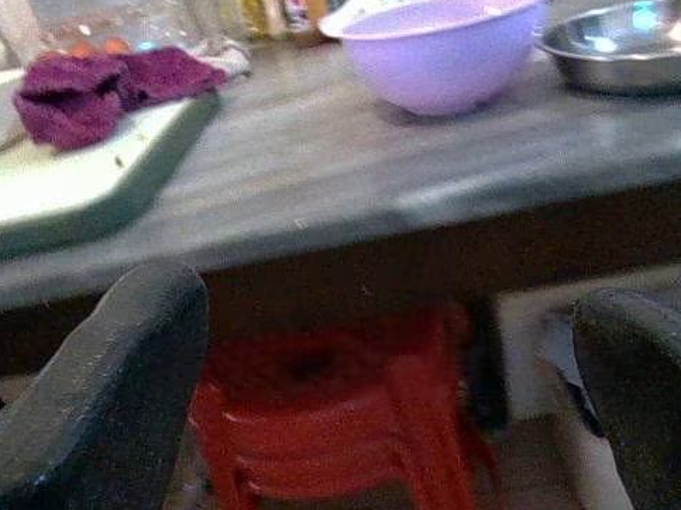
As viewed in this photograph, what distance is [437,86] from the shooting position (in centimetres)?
37.1

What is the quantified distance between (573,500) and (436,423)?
45.7 centimetres

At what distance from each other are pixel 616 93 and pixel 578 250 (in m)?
0.111

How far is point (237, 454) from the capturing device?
61.4 cm

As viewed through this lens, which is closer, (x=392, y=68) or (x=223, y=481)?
(x=392, y=68)

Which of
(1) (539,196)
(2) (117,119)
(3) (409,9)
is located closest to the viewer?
(1) (539,196)

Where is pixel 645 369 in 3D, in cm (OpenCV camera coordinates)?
(4.3, 1.6, 7.9)

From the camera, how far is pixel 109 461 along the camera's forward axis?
0.065m

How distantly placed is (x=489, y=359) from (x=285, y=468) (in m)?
0.531

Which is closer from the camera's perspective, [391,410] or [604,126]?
[604,126]

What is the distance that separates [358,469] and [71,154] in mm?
402

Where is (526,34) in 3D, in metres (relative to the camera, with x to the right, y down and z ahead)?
(0.119, -0.141, 0.365)

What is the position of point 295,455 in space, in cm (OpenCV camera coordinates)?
(-4.6, 20.5, 58.8)

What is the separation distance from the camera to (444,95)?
1.242 ft

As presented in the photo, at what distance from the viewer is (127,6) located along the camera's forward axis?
82.6 cm

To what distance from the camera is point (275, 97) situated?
571 mm

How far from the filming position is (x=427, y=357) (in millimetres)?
602

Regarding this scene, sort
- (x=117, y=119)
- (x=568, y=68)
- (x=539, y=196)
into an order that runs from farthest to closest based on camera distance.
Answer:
1. (x=117, y=119)
2. (x=568, y=68)
3. (x=539, y=196)

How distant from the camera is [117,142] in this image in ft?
1.538

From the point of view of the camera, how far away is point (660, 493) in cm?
7.6

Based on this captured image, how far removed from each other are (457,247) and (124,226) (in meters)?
0.210

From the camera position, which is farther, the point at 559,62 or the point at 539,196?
the point at 559,62

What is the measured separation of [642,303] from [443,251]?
236 millimetres
